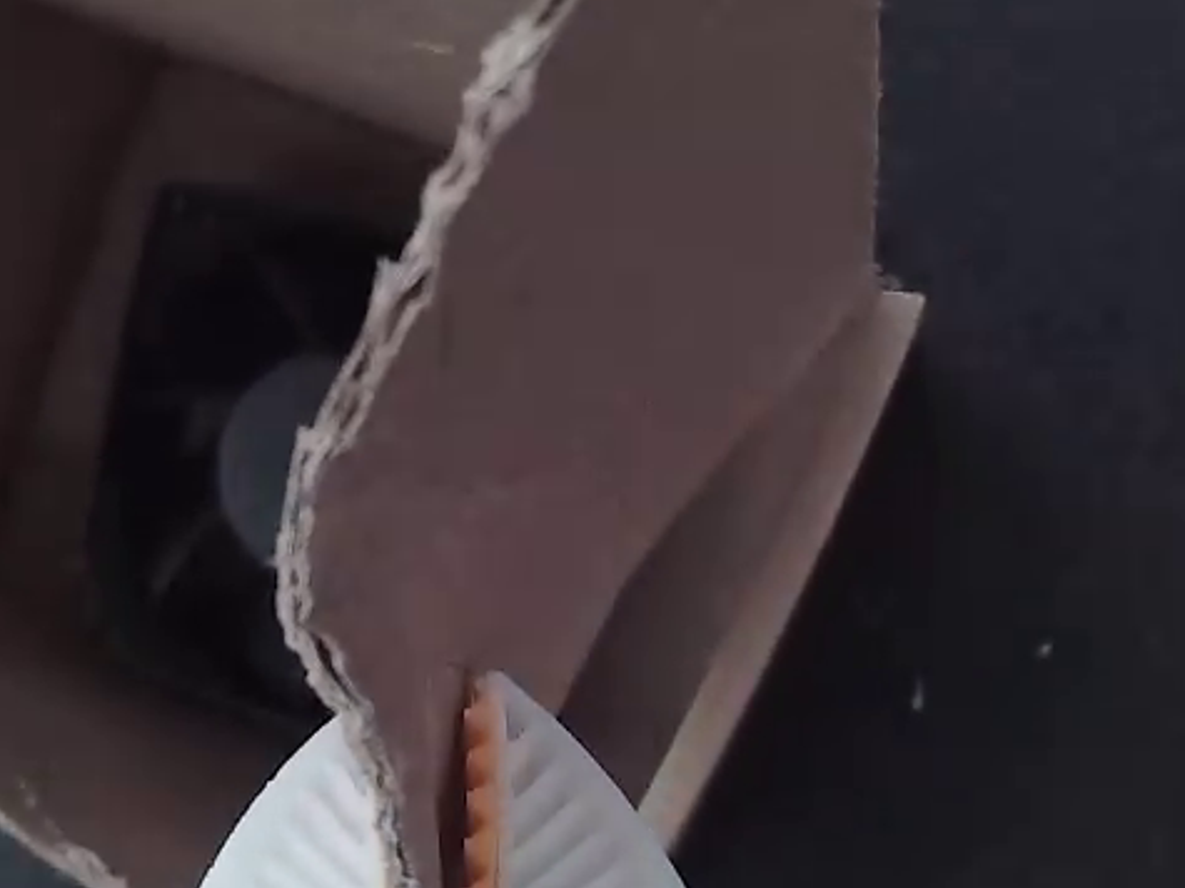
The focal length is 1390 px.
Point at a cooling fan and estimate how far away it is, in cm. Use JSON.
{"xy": [218, 472], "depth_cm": 25.2}
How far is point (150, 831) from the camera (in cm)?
20.8
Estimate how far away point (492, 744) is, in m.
0.13
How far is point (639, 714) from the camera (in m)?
0.26
